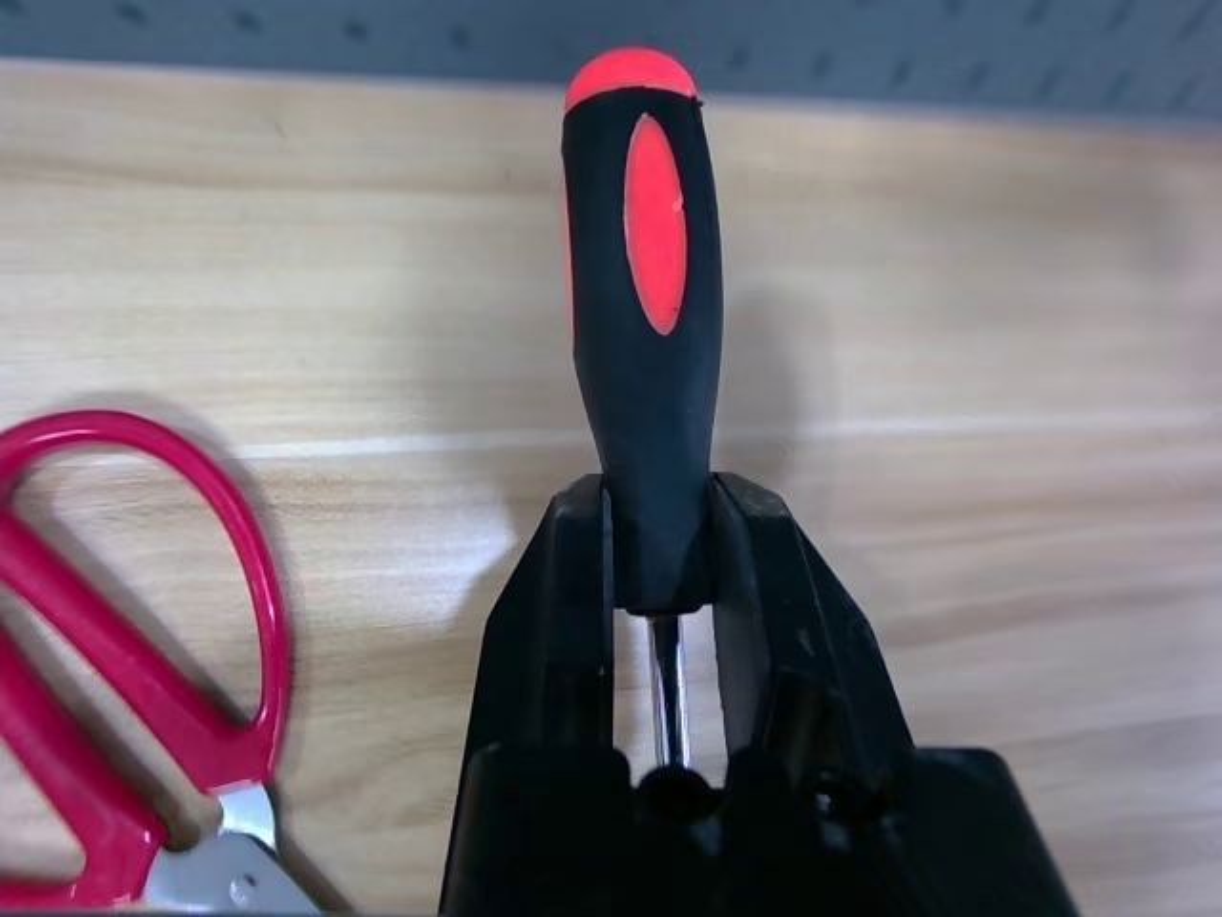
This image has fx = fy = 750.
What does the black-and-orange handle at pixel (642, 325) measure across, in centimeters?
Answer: 2.4 centimeters
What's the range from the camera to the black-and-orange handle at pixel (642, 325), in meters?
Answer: 0.117 meters
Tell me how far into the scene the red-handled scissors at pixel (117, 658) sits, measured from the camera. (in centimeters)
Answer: 14.6 centimeters
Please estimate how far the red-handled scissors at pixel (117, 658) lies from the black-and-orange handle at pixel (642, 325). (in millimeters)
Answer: 122 millimeters
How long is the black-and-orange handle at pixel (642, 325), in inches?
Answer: 3.5 inches
